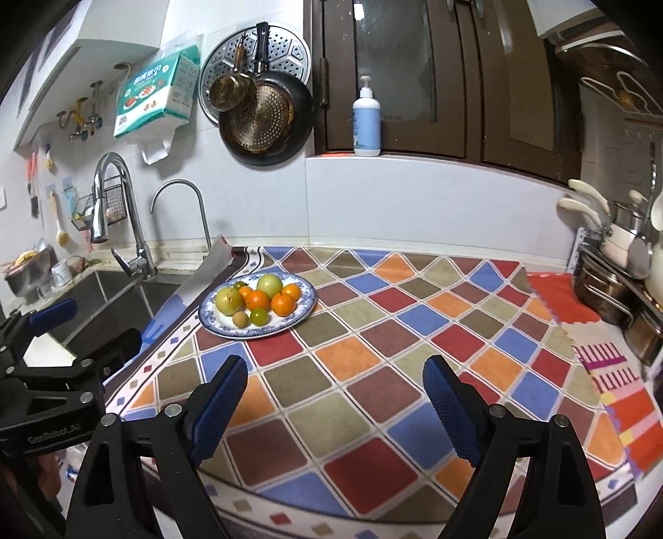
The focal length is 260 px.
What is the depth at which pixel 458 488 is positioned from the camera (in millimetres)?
167

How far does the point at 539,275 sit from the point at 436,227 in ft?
1.056

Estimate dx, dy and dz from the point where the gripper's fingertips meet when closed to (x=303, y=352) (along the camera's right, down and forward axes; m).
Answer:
(-0.045, 0.059, 0.225)

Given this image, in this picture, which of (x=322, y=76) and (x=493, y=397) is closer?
(x=493, y=397)

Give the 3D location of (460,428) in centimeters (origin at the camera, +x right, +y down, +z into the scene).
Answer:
(4.5, 5.1, 7.3)

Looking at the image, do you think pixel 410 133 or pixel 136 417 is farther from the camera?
pixel 410 133

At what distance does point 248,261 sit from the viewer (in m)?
0.625

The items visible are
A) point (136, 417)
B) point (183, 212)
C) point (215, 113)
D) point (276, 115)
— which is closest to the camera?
point (136, 417)

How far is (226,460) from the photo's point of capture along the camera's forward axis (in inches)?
7.94

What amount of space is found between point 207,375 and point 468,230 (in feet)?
1.944

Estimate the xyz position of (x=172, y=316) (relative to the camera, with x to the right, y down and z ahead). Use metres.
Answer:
(-0.332, 0.063, 0.445)

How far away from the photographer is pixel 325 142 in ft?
1.795

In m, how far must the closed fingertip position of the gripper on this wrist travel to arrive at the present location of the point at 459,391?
0.065

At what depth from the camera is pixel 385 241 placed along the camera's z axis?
578 millimetres

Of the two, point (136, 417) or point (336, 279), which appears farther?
point (336, 279)

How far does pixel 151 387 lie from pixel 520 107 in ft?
3.148

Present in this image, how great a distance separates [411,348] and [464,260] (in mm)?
296

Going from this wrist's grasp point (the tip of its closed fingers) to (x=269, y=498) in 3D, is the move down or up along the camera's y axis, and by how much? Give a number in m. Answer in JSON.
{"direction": "down", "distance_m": 0.162}

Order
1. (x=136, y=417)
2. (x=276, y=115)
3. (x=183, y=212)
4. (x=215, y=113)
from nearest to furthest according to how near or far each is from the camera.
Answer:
(x=136, y=417), (x=276, y=115), (x=215, y=113), (x=183, y=212)

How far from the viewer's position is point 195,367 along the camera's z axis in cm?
31.9

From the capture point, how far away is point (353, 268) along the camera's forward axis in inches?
22.64

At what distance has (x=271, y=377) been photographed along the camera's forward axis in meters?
0.311

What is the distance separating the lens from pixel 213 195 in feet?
1.923

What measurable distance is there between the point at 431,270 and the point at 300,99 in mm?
465

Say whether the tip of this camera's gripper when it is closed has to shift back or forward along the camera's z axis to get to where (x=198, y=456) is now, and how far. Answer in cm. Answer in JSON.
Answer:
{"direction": "back", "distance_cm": 7.0}

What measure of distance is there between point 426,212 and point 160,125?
665mm

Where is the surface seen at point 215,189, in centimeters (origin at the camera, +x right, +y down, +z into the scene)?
(-30.7, -24.7, 57.5)
